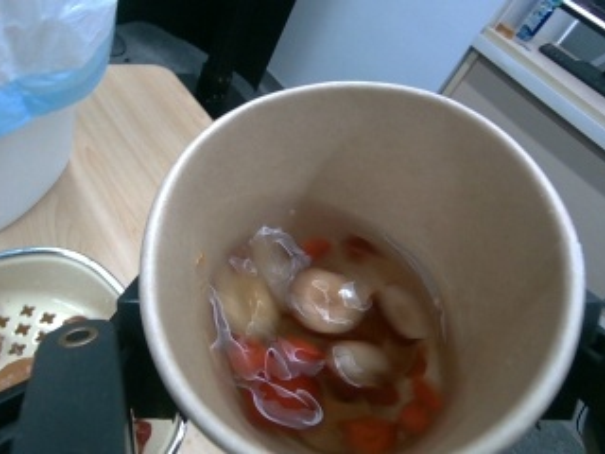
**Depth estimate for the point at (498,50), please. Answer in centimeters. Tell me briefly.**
Relative to the camera, the point at (498,50) sits at a depth of 119.3 cm.

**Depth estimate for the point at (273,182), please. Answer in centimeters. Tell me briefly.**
Relative to the camera, the point at (273,182) sits at a depth of 11.0 cm.

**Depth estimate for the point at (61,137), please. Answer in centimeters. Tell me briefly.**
Relative to the camera, the point at (61,137) sits at a depth of 36.7 cm.

